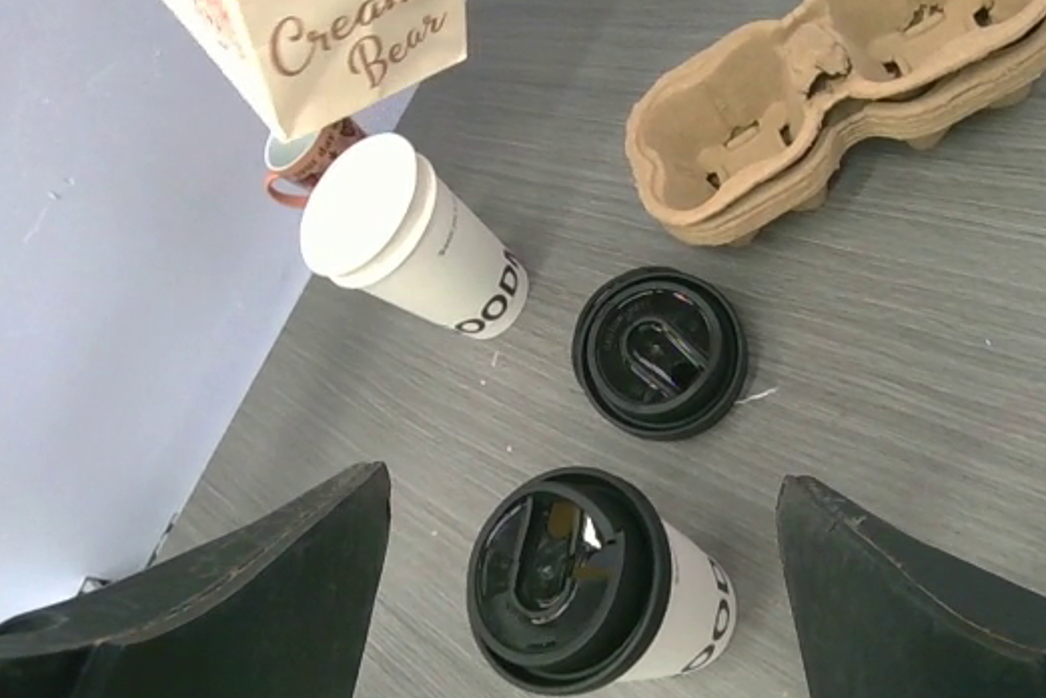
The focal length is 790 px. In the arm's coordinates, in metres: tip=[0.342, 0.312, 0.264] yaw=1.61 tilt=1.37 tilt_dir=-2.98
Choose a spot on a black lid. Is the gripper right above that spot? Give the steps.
Black lid: at (660, 343)
Where the gripper would land: (883, 662)
Offset right in the picture ≈ -0.077 m
Offset up in the picture ≈ 0.157 m
Picture right, in the arm's axes = (cos(yaw), sin(yaw)) = (cos(1.61), sin(1.61)) = (-0.039, 0.999)
Picture up, in the arm's axes = (-sin(yaw), cos(yaw)) = (-0.999, -0.039)
Move = offset right · picture right + offset up · picture up = -0.077 · (-0.039, 0.999) + 0.157 · (-0.999, -0.039) = (-0.154, -0.083) m
Goal = tip + move = (0.342, 0.312) + (-0.154, -0.083) = (0.188, 0.229) m
Length of the move = √((-0.154)² + (-0.083)²) = 0.175 m
Lined up (within 0.02 m)? 0.175 ≥ 0.02, so no
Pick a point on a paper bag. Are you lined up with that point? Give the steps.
Paper bag: at (321, 17)
Where the gripper would land: (883, 662)
Offset right in the picture ≈ -0.154 m
Offset up in the picture ≈ 0.261 m
Picture right, in the arm's axes = (cos(yaw), sin(yaw)) = (cos(1.61), sin(1.61)) = (-0.039, 0.999)
Picture up, in the arm's axes = (-sin(yaw), cos(yaw)) = (-0.999, -0.039)
Move = offset right · picture right + offset up · picture up = -0.154 · (-0.039, 0.999) + 0.261 · (-0.999, -0.039) = (-0.255, -0.164) m
Goal = tip + move = (0.342, 0.312) + (-0.255, -0.164) = (0.087, 0.148) m
Length of the move = √((-0.255)² + (-0.164)²) = 0.303 m
Lined up (within 0.02 m)? 0.303 ≥ 0.02, so no
